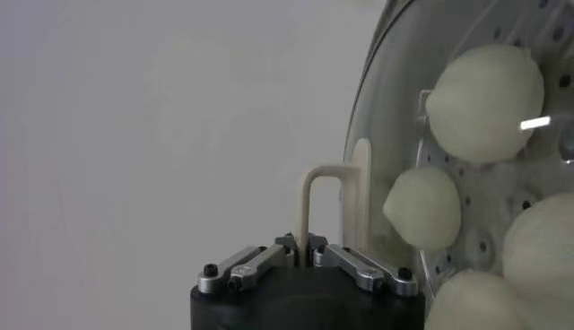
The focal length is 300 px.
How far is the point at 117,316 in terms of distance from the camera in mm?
437

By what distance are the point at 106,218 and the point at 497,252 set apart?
49.6 cm

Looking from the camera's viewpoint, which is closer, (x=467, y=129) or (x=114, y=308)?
(x=467, y=129)

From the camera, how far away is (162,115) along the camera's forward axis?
47.0cm

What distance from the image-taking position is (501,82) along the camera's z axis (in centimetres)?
16.8

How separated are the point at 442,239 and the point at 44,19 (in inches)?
24.94

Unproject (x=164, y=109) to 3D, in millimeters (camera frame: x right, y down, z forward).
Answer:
(-199, -90, 471)

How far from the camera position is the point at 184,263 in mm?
451

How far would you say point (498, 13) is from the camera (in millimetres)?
197

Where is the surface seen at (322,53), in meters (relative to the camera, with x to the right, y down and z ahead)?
(0.057, -0.189, 0.494)

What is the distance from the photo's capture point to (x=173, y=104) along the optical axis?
18.60 inches

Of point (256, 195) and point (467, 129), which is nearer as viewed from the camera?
point (467, 129)

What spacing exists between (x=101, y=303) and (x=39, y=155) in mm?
246

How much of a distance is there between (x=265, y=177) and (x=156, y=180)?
0.557ft

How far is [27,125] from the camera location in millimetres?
454

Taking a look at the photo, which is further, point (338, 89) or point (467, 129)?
point (338, 89)

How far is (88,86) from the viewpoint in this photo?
1.527 ft

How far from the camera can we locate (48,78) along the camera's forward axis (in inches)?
18.16

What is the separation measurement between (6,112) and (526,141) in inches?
25.48

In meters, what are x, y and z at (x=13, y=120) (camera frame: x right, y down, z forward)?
(-0.427, -0.071, 0.453)

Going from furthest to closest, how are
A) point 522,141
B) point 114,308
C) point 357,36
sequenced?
1. point 357,36
2. point 114,308
3. point 522,141

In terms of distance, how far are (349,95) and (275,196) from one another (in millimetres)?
205

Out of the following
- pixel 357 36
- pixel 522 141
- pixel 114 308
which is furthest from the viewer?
pixel 357 36
